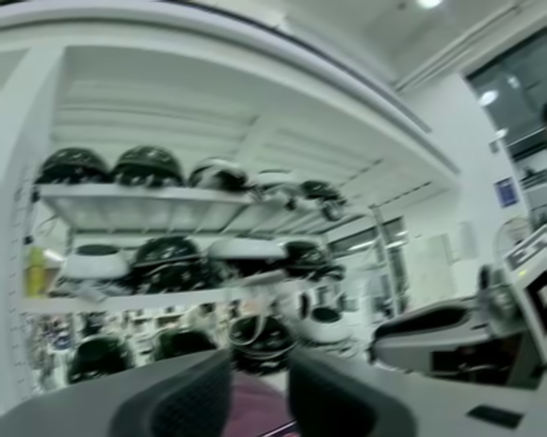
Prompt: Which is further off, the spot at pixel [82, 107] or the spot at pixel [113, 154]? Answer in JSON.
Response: {"value": "spot at pixel [113, 154]"}

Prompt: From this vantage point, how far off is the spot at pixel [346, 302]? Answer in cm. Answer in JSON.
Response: {"value_cm": 520}

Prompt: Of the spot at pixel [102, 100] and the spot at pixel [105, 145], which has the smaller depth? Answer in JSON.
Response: {"value": "spot at pixel [102, 100]"}

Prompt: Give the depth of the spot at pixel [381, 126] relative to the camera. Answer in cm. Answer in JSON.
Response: {"value_cm": 185}

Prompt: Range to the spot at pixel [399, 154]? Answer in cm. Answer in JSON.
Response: {"value_cm": 224}

